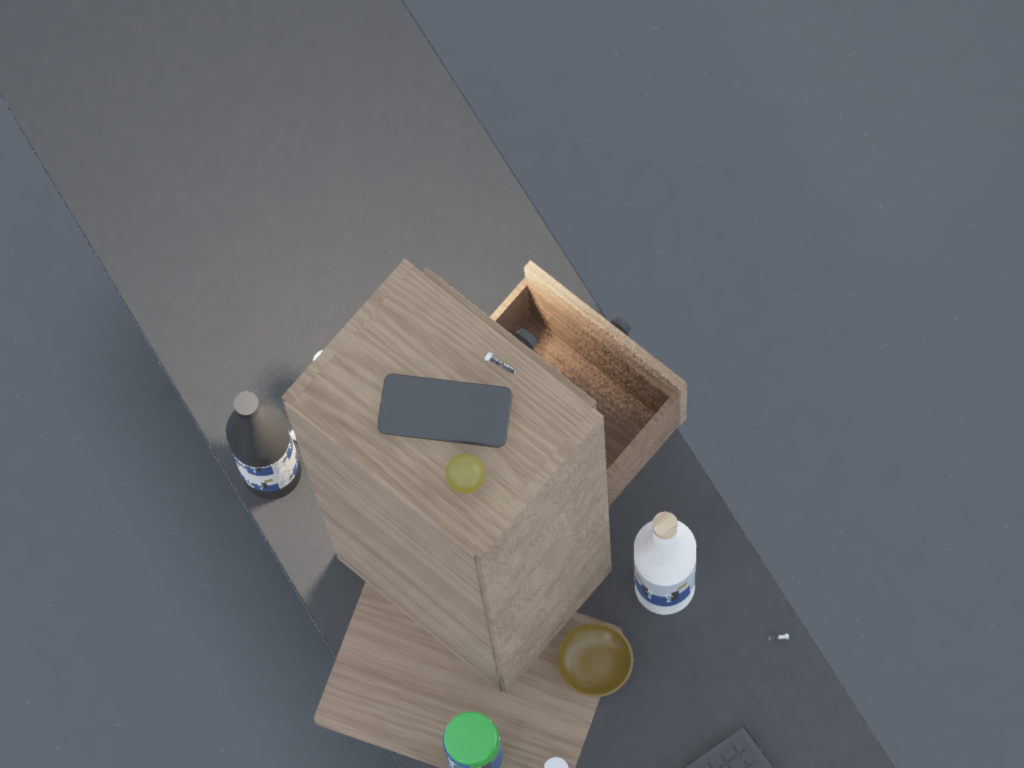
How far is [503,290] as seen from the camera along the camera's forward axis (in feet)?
15.20

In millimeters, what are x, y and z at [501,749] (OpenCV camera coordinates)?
(-13, 451, 4397)

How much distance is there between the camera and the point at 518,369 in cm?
388.6

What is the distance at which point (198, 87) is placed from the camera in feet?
15.53

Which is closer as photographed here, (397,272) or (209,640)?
(397,272)

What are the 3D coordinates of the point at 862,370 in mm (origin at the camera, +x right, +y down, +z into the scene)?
(544, -21, 5531)

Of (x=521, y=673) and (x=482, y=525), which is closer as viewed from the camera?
(x=482, y=525)

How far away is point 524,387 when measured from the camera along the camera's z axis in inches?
152.74

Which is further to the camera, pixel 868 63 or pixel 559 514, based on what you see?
pixel 868 63

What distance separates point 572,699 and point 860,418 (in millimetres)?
1188

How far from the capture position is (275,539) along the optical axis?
4.55 meters

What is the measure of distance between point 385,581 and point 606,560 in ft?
0.91

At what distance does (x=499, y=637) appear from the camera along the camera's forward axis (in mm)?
4200

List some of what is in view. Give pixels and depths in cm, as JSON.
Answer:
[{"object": "jar", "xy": [472, 742], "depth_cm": 433.1}, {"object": "bottle", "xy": [664, 564], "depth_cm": 429.8}]

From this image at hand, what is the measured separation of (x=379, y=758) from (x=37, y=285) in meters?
0.94

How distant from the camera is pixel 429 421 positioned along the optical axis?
3.86 metres

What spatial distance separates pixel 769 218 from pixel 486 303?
1.09 m

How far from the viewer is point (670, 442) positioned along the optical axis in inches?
179.65
